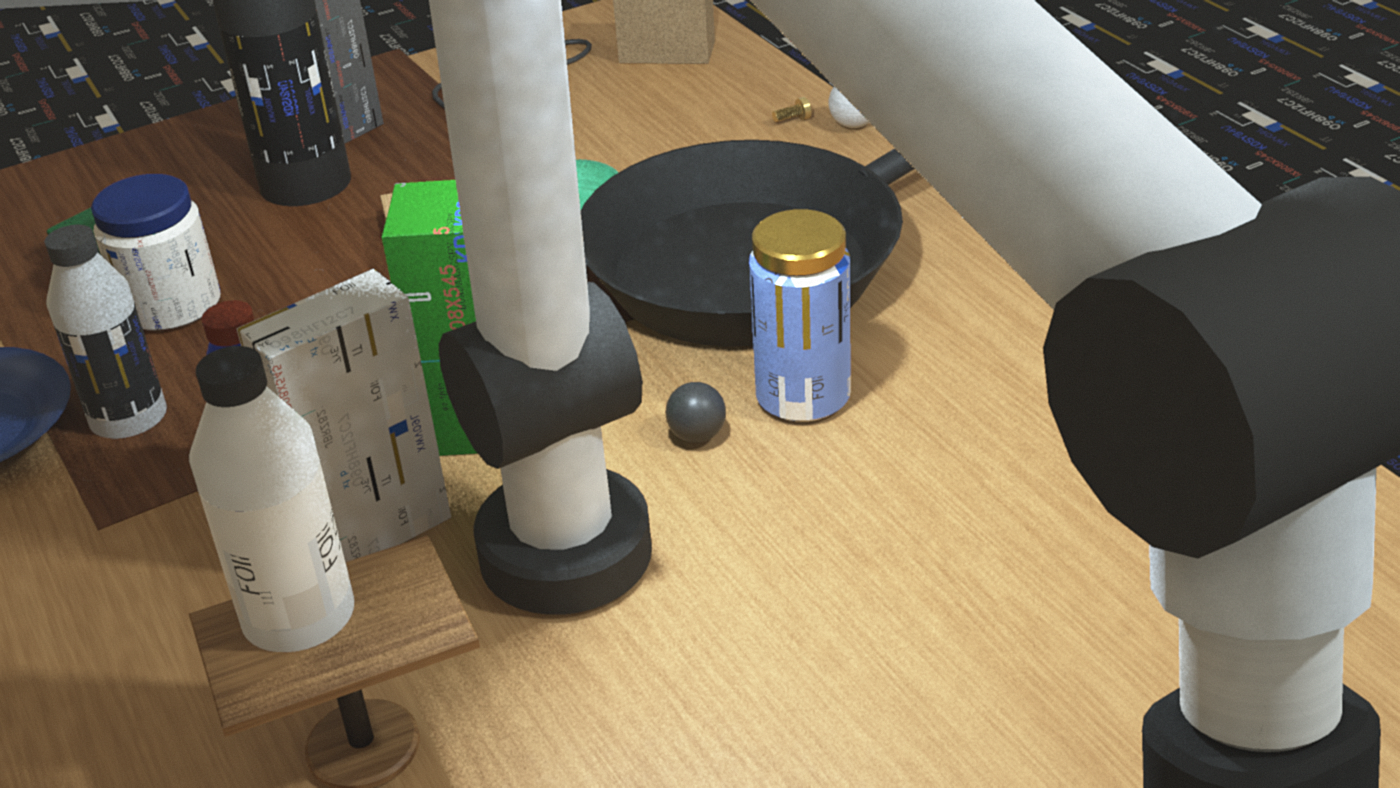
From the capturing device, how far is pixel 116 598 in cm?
103.0

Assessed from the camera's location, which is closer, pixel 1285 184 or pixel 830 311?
pixel 830 311

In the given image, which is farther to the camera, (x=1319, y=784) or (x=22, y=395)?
(x=22, y=395)

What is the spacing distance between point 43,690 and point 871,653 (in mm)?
472

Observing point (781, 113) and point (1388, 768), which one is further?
point (781, 113)

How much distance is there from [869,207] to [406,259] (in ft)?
1.323

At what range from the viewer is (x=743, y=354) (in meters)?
1.191

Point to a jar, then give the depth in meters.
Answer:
(801,314), 1.068 meters

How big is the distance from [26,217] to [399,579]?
689 mm

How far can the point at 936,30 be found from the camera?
1.648ft

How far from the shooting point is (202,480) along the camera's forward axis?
0.793 metres

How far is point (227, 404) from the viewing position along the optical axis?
77.5 cm

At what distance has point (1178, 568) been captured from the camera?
476 millimetres

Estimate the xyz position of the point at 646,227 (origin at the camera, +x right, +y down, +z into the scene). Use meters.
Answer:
(-0.041, -0.129, 1.321)

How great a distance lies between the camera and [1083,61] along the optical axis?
0.493 metres

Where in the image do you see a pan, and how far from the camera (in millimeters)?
(709,222), 1324 millimeters

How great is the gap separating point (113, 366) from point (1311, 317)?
0.880 meters

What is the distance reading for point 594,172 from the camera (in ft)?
4.494

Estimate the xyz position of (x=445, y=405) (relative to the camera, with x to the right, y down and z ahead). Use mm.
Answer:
(-164, 7, 1094)
